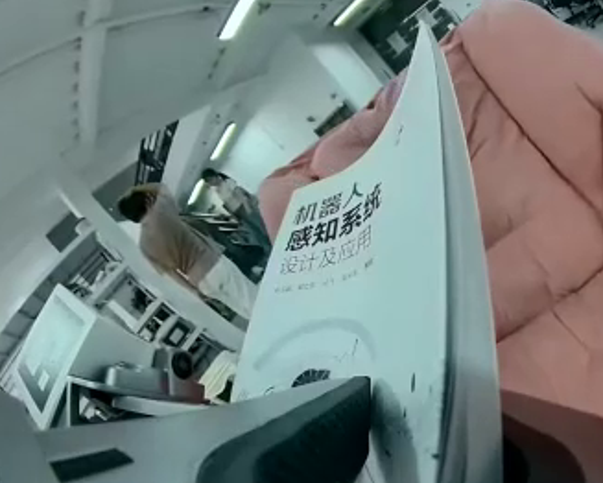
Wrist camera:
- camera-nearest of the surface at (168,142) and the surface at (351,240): The surface at (351,240).
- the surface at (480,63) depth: 36.5 cm.
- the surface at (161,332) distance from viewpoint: 246.4 cm.
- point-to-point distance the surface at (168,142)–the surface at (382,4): 461.3 cm.
